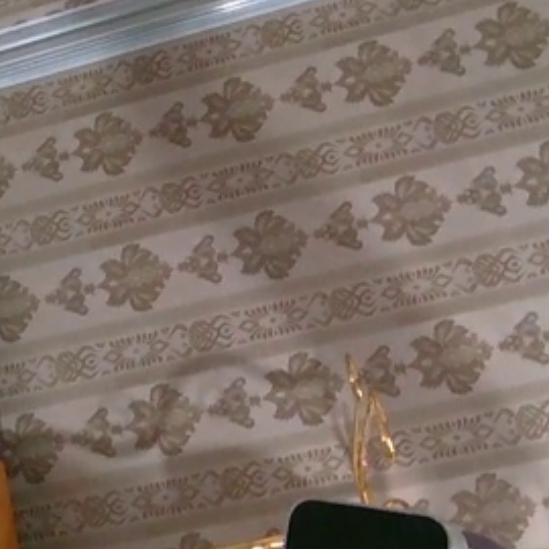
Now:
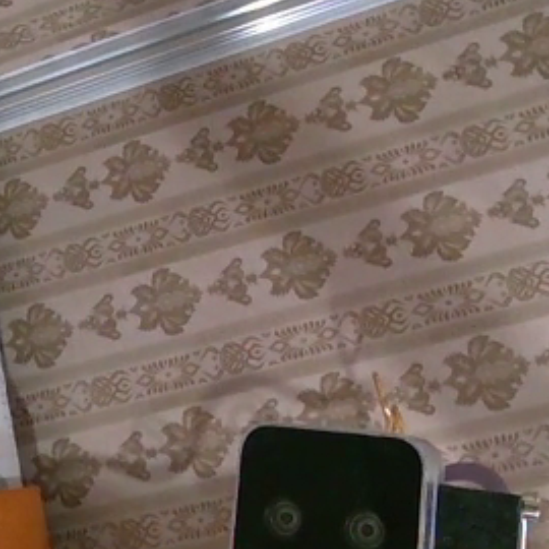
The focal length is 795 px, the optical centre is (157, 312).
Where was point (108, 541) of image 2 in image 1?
[72, 518]
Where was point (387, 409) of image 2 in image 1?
[359, 391]
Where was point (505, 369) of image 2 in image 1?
[469, 353]
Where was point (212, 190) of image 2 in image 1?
[184, 166]
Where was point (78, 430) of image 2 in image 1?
[42, 405]
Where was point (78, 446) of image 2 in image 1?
[42, 421]
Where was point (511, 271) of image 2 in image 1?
[478, 257]
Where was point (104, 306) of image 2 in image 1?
[72, 280]
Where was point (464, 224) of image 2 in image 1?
[434, 210]
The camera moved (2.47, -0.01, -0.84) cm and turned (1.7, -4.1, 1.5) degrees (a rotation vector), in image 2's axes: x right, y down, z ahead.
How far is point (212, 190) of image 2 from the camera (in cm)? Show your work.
Match in image 1: (184, 166)
Lens distortion: small
With the camera's turn undone = (184, 166) rotated by (-1.7, 4.1, -1.5) degrees = (237, 188)
Parallax in x = 237 - 212 = 25 px
Pixels from centre = 237 - 157 = 80 px
Depth = (focal length * move right - pixels from centre * move ahead) / parallax = (795 * 2.47 - 80 * (-0.84)) / 25 = (1963.65 - (-67.2)) / 25 = 2030.85 / 25 = 81.2 cm
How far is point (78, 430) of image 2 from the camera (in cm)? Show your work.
Match in image 1: (42, 405)
Lens distortion: small
With the camera's turn undone = (42, 405) rotated by (-1.7, 4.1, -1.5) degrees = (102, 430)
Parallax in x = 102 - 78 = 24 px
Pixels from centre = 102 - 157 = -55 px
Depth = (focal length * move right - pixels from centre * move ahead) / parallax = (795 * 2.47 - (-55) * (-0.84)) / 24 = (1963.65 - 46.2) / 24 = 1917.45 / 24 = 79.9 cm
